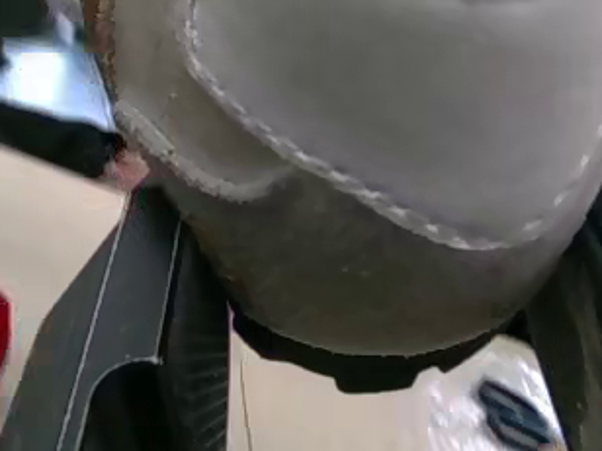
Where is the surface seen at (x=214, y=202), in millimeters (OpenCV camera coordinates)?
(-8, -2, 67)

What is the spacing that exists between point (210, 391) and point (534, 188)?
3.6 cm

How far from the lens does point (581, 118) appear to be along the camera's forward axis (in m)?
0.060

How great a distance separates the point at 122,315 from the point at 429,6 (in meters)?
0.037

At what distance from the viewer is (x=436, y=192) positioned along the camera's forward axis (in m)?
0.060

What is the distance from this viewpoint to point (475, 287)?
0.068 metres

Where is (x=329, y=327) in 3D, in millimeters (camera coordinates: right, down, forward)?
(3, 10, 74)

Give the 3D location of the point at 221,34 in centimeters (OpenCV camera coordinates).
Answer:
(-0.6, -1.5, 6.0)

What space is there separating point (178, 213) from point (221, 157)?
12 mm

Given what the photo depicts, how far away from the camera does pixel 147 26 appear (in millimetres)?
65

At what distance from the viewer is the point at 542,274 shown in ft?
0.240

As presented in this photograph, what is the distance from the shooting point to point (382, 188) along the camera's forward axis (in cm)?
6.0

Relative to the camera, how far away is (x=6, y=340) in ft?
1.437

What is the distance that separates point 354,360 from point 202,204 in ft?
0.082

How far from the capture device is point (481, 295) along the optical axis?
0.229ft

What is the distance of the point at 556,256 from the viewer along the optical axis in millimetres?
73
